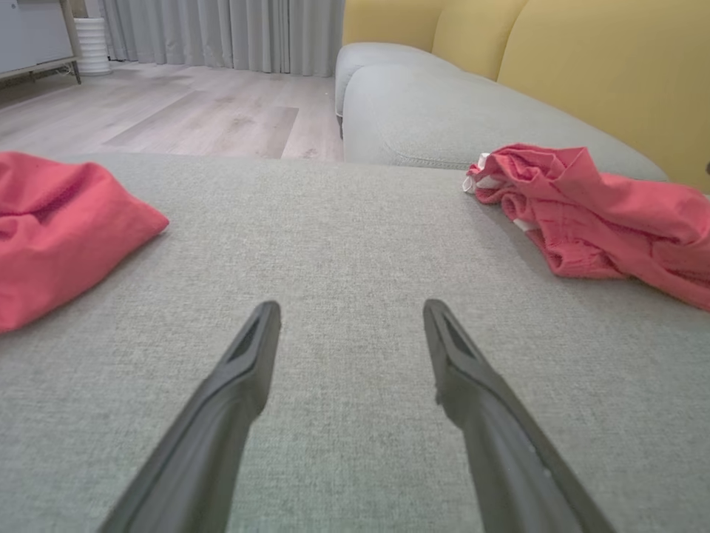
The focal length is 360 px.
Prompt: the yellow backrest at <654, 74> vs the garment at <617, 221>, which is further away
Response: the yellow backrest

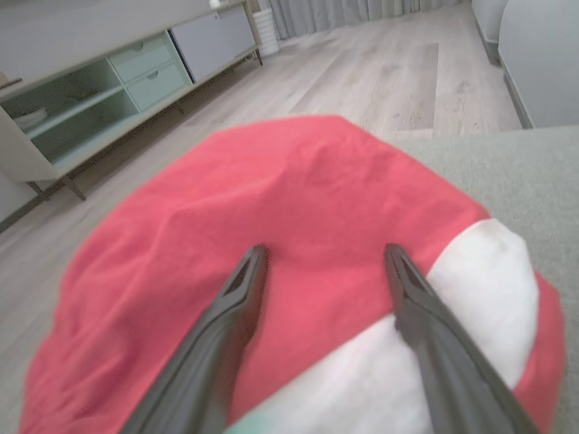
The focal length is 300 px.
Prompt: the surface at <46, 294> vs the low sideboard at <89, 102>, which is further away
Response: the low sideboard at <89, 102>

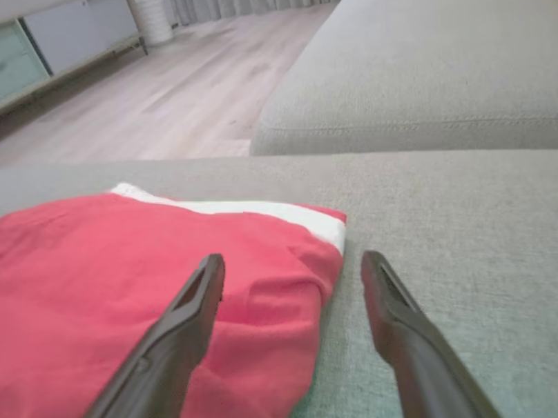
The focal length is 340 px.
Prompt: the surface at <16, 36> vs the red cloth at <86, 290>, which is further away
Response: the surface at <16, 36>

